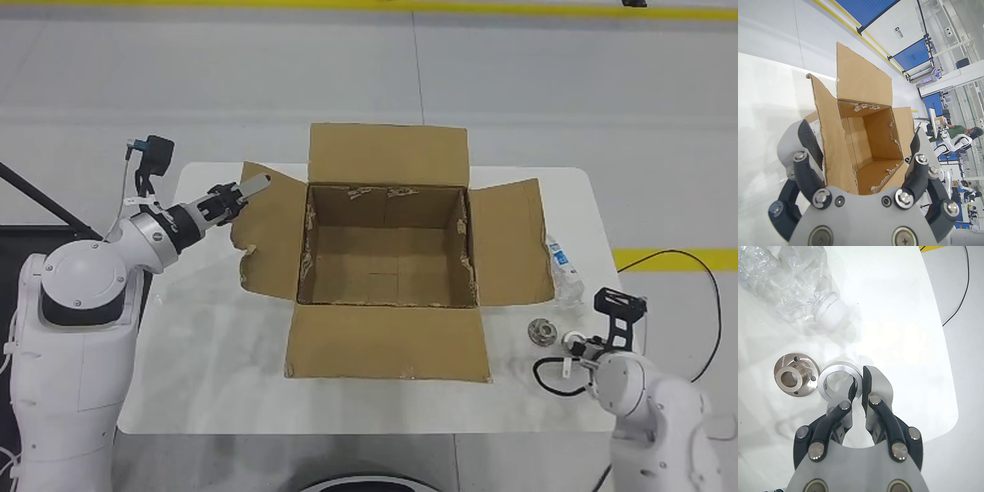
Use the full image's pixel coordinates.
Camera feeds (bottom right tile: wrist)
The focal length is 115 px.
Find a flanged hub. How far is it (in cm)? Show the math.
Position in the image: (809, 371)
Edges: (791, 395), (800, 353)
Apparent size = √((800 - 791)² + (395 - 353)²) = 43 px
True size ≈ 5.7 cm
Distance from the camera = focal length · true size / apparent size = 115 · 5.7 / 43 = 15.2 cm
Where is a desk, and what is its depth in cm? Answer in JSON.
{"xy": [903, 327], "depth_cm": 14.6}
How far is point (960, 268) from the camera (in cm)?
67.3
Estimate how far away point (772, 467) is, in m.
0.189
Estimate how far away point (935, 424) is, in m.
0.187
